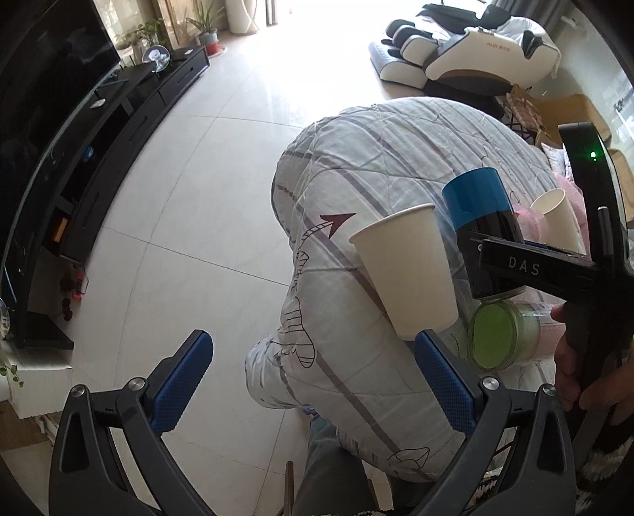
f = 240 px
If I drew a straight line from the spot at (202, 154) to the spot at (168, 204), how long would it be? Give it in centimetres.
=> 31cm
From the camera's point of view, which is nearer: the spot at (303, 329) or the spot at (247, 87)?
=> The spot at (303, 329)
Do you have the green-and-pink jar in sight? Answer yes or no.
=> Yes
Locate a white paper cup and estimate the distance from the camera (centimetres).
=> (403, 273), 15cm
